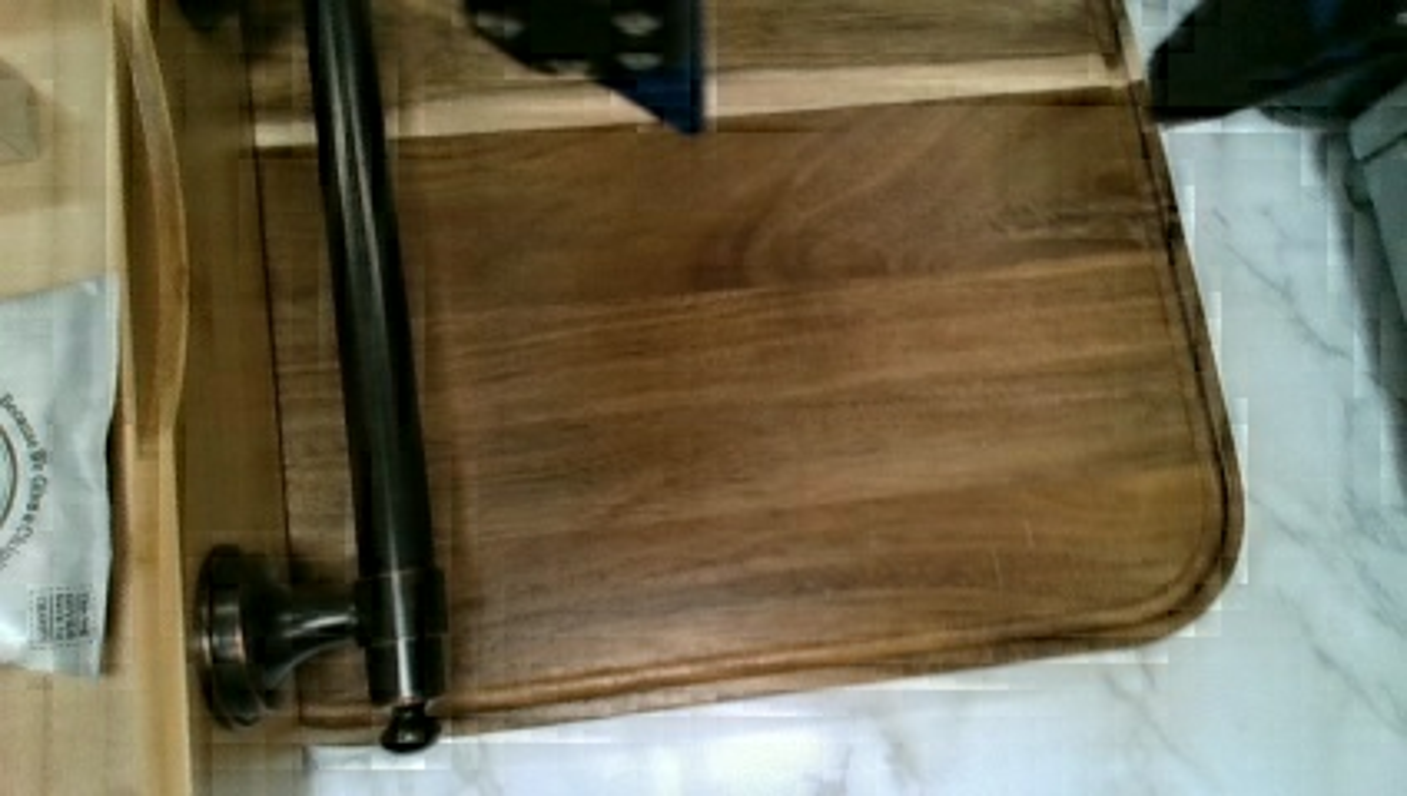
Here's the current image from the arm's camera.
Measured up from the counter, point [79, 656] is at 1.5 inches.
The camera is 15.1 inches above the counter.
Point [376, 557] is 3.1 inches above the counter.
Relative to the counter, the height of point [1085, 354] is 0.0 inches.
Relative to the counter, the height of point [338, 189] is 3.0 inches.
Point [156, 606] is 4.1 inches above the counter.
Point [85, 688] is 0.9 inches above the counter.
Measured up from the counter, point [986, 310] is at 0.0 inches.
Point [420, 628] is 3.1 inches above the counter.
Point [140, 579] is 4.1 inches above the counter.
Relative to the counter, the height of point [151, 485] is 4.1 inches.
